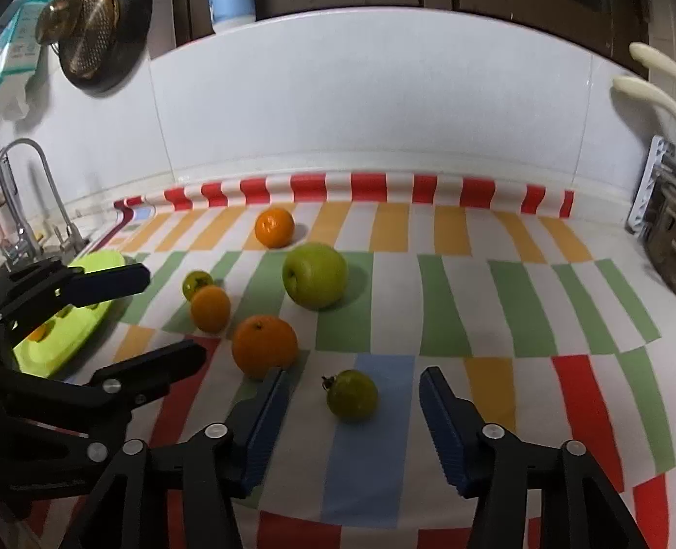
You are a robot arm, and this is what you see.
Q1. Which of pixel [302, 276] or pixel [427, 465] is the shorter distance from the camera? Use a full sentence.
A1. Of pixel [302, 276] and pixel [427, 465], the camera is closer to pixel [427, 465].

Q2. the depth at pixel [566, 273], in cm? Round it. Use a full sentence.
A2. The depth of pixel [566, 273] is 23 cm.

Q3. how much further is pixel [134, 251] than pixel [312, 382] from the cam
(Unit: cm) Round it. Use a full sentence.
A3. Along the depth axis, pixel [134, 251] lies beyond pixel [312, 382] by 16 cm.

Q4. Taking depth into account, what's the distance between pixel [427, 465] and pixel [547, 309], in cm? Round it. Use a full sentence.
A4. The distance separating pixel [427, 465] and pixel [547, 309] is roughly 16 cm.

